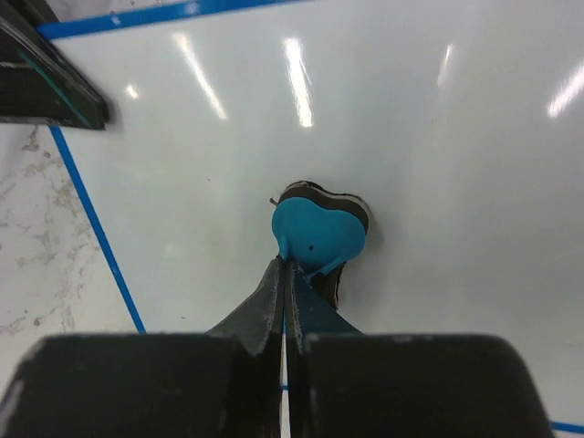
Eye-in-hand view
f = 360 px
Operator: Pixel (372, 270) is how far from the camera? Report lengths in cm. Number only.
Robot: 18.0
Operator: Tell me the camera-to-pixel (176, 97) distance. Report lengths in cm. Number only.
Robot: 14.9
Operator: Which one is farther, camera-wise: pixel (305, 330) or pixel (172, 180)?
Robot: pixel (172, 180)
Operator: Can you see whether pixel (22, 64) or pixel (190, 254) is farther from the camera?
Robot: pixel (190, 254)
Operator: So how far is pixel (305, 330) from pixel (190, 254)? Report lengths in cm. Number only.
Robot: 12.7
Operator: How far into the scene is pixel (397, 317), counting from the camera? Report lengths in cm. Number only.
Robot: 19.3
